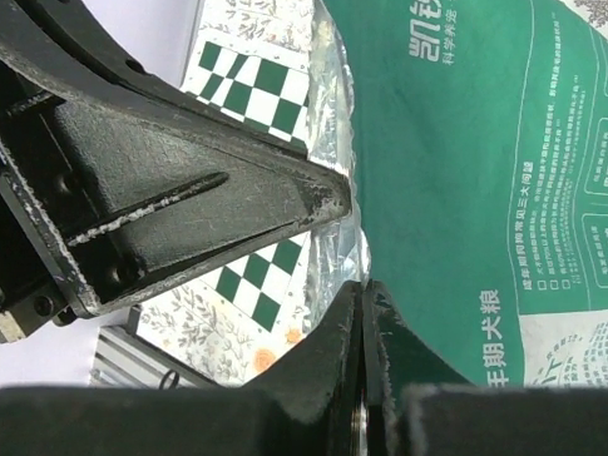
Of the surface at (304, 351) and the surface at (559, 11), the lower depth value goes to the surface at (304, 351).
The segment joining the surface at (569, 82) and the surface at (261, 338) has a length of 0.532 m.
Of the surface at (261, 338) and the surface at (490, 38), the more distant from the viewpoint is the surface at (261, 338).
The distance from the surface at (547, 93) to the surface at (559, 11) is 0.030 m.
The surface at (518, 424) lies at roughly 0.031 m from the camera.
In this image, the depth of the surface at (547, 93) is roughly 0.184 m.
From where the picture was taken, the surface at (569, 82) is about 0.186 m away.
